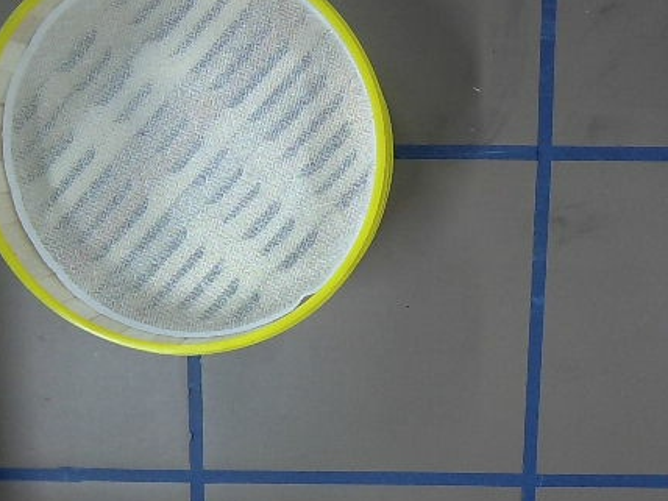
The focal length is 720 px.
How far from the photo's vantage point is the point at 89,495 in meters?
0.557

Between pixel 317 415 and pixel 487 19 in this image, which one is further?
pixel 317 415

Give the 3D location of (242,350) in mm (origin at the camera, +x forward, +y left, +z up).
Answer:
(527, 65, -72)

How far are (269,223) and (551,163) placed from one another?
202 mm

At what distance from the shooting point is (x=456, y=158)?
0.489 m

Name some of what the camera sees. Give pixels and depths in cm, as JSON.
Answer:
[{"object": "top floor", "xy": [181, 139], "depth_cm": 41.8}]

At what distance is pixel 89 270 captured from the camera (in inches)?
17.06

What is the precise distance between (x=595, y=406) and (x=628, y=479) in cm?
6.3

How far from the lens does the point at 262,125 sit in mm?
412

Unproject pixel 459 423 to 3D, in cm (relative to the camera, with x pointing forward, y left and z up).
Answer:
(52.0, -9.1, -12.6)

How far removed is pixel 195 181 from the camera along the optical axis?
16.56 inches

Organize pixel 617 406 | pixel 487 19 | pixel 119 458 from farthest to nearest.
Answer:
pixel 119 458
pixel 617 406
pixel 487 19

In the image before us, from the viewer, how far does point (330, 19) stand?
360mm

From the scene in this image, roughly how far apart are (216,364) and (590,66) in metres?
0.334

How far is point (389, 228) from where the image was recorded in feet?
1.646

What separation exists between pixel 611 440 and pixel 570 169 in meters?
0.201

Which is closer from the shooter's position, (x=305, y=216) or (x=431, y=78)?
(x=305, y=216)

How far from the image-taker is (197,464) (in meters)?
0.545
